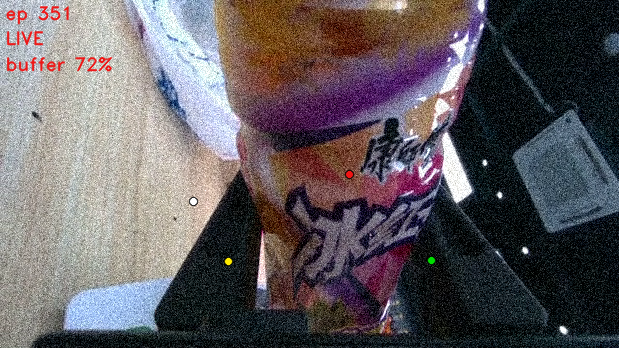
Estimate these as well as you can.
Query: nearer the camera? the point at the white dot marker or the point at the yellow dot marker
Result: the point at the yellow dot marker
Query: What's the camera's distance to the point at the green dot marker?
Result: around 8.4 cm
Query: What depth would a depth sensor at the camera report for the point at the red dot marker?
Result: around 7.1 cm
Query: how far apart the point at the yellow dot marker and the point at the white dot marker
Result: around 24.7 cm
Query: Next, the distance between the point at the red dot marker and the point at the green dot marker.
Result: around 3.6 cm
